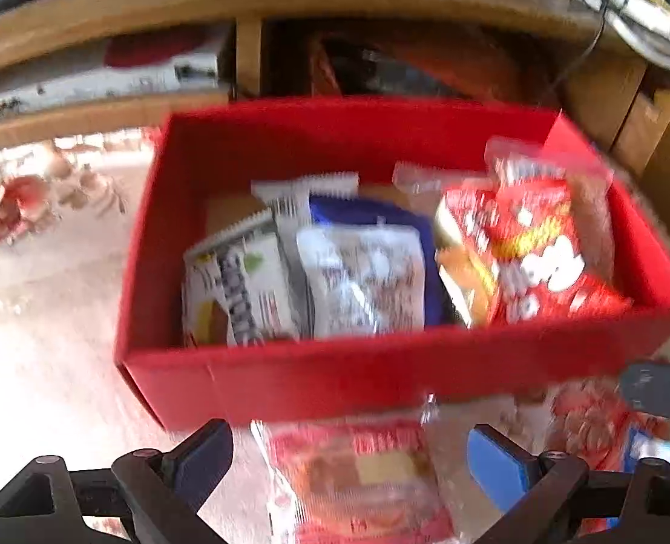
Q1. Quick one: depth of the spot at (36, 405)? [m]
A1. 0.201m.

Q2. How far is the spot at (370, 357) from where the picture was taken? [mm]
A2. 167mm.

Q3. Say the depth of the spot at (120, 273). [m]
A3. 0.266m.

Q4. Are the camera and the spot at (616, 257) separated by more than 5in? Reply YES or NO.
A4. YES.

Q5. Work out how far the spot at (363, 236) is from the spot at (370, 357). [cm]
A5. 9.1cm.

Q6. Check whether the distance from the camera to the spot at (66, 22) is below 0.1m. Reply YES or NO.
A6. NO.

